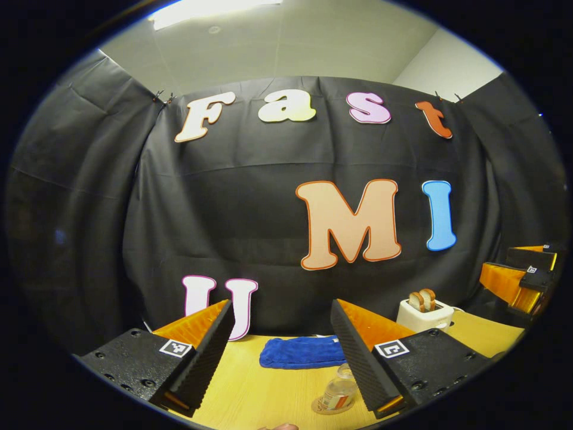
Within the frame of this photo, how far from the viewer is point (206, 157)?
658mm

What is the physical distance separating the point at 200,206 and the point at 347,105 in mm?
766

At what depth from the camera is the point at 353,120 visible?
659 mm

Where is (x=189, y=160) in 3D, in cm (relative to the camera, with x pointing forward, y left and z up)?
(66.0, 38.3, 24.4)

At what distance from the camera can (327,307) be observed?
573 millimetres

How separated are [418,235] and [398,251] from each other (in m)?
0.108

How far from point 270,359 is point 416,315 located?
42.1 centimetres

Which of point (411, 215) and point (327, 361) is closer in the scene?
point (327, 361)

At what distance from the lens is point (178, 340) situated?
69 millimetres

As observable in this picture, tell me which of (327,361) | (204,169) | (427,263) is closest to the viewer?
(327,361)

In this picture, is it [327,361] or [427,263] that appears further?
[427,263]

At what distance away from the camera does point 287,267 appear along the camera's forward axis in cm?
58.6

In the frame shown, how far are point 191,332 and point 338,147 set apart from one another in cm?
71.1

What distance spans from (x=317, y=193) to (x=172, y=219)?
21.12 inches

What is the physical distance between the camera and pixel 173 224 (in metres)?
0.622

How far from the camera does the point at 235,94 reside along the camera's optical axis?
0.733m

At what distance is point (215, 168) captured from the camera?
646 mm

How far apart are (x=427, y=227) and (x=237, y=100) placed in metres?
0.997

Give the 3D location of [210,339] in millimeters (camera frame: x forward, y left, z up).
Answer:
(78, 42, -78)

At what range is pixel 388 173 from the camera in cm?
60.6

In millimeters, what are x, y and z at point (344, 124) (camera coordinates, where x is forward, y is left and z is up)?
(659, -229, 410)

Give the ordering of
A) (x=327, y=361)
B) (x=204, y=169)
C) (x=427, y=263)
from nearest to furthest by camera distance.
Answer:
(x=327, y=361), (x=427, y=263), (x=204, y=169)

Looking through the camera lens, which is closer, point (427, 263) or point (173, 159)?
point (427, 263)
